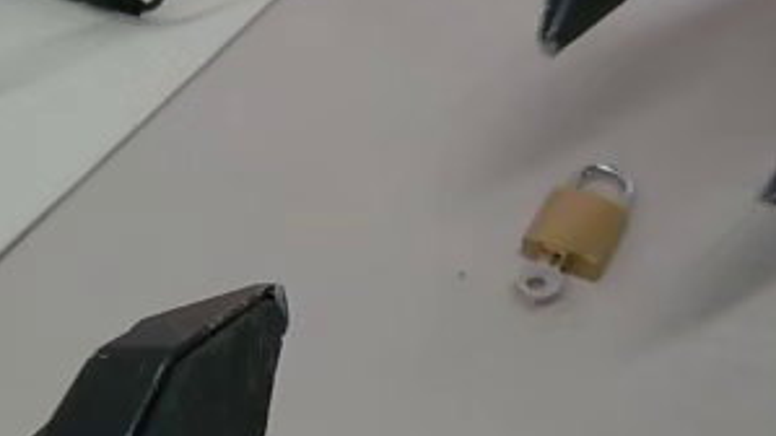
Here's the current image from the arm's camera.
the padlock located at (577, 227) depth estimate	29 cm
